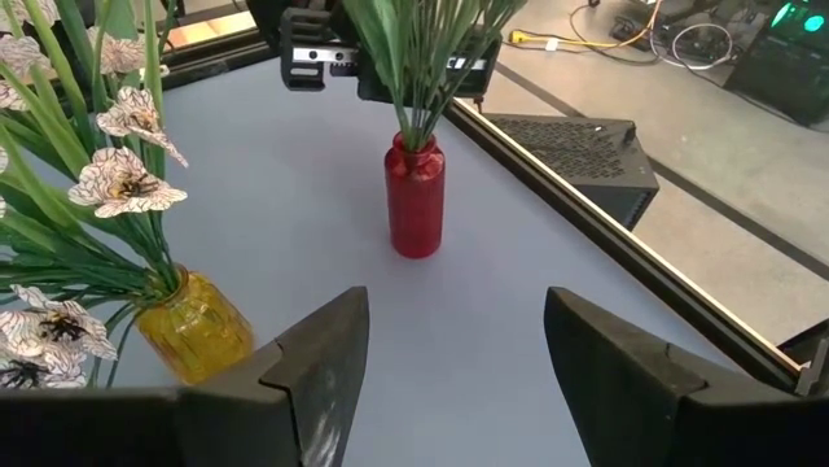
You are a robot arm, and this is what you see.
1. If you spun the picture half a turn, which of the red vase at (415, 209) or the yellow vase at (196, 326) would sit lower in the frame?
the red vase
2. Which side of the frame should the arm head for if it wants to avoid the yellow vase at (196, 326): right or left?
right
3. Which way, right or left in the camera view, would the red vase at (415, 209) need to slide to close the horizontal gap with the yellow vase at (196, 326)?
left
